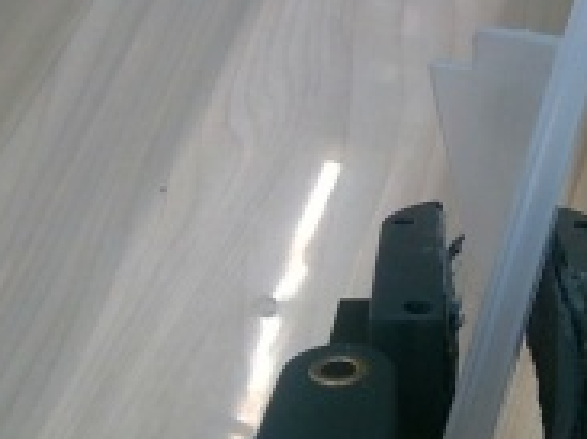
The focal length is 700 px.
the point at (197, 315) further from lens than the point at (75, 11)
Write 1 for yes and 0 for no.
=> 0
Estimate, in the real 3D scene, the distance from the point at (238, 24) to the point at (75, 11). (in millimetres) Leave out the unit.
=> 61
The point at (469, 398) is how far from the point at (197, 315)? (in millimetres) Leave out the unit.
=> 126
What's the z-distance of the point at (27, 11) from the camera? (in millimetres) Leave out the unit.
=> 271
What's the distance to the point at (469, 398) from the camera position? (in millimetres) Leave out the unit.
=> 82
Tell me if the point at (238, 24) is nearer to the camera than 450 millimeters. Write 1 for yes and 0 for no.
=> 1
Tell me how far into the scene the point at (290, 405) sits, measured from the camera. (in millimetres) Leave out the unit.
=> 72
Can you tell how far the point at (94, 17) is from the camera? (in millimetres) Leave out the unit.
=> 262
